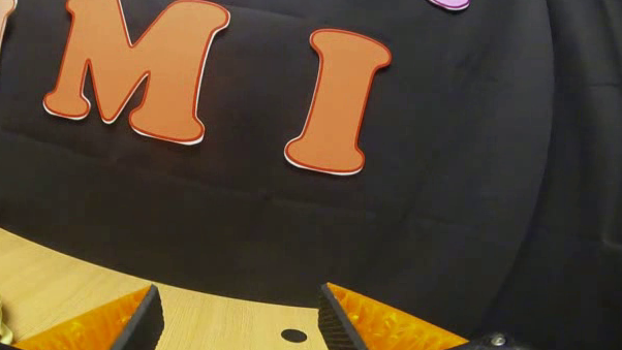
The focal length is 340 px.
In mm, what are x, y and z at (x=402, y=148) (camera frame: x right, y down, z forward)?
(194, -59, 682)

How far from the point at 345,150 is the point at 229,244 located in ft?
1.068

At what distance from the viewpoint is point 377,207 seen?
0.704 m

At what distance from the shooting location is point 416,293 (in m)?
0.781

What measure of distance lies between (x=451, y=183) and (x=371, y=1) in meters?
0.478

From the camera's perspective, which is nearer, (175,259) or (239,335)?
(239,335)

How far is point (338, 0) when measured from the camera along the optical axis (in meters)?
0.592

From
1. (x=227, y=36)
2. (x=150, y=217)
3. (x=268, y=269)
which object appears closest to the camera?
(x=227, y=36)

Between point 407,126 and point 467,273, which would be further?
point 467,273

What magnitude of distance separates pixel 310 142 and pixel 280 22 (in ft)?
0.909

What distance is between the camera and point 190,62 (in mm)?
569

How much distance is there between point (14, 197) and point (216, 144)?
55.2 centimetres

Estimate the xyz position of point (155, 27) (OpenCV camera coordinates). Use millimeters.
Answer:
(-295, -329, 541)

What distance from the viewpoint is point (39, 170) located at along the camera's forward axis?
0.570 metres

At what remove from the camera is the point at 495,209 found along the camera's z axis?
0.757 meters

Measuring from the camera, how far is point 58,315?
0.421m

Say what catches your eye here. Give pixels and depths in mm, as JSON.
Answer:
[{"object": "black cloth wall", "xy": [234, 196], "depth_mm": 651}]

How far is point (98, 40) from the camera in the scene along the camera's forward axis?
1.719 ft
